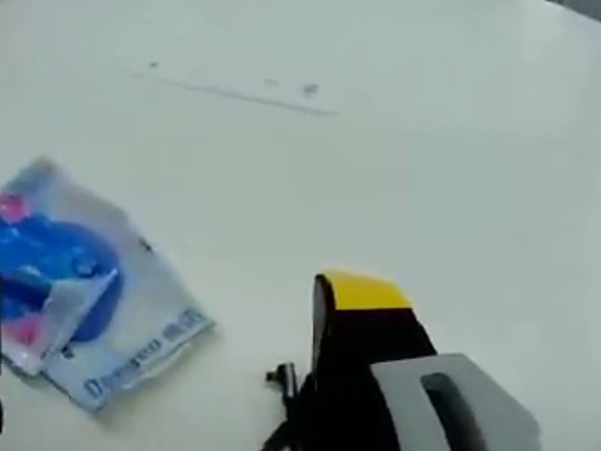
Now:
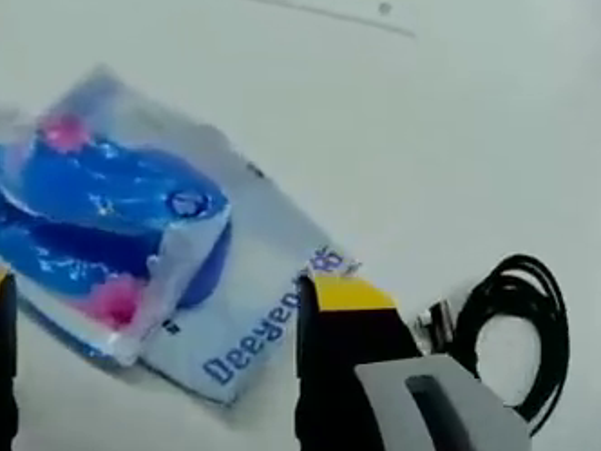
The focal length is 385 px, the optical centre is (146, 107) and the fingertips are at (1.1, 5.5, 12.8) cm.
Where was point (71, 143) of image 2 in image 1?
[15, 217]
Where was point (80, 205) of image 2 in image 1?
[15, 262]
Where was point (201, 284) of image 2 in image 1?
[91, 325]
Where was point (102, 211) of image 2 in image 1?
[28, 267]
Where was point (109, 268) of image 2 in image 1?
[27, 308]
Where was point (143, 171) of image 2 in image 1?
[63, 240]
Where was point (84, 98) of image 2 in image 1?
[28, 181]
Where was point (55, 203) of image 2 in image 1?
out of view
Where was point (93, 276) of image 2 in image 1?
[17, 311]
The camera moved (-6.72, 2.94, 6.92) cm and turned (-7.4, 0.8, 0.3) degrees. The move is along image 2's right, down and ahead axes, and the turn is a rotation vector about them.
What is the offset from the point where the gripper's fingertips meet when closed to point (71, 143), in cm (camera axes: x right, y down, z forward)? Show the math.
Same point in image 1: (15, 217)
Lens distortion: too large to triangulate
Depth by eye ≈ 23.8 cm
Right of the camera = (x - centre x) · depth / focal length = (71 - 146) · 23.8 / 385 = -4.6 cm
Down from the camera = (y - centre y) · depth / focal length = (143 - 107) · 23.8 / 385 = 2.2 cm
Offset = (right, down, depth) - fingertips = (-4.6, 2.2, 23.8) - (1.1, 5.5, 12.8) = (-5.7, -3.3, 11.0) cm
Between the fingers? no
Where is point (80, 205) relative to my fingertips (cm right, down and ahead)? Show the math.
Same point in image 1: (15, 262)
Lens distortion: too large to triangulate
Depth by eye ≈ 20.1 cm
Right of the camera ≈ -3.6 cm
Down from the camera ≈ 5.3 cm
Offset = (right, down, depth) - fingertips = (-3.6, 5.3, 20.1) - (1.1, 5.5, 12.8) = (-4.7, -0.2, 7.3) cm
Between the fingers? no
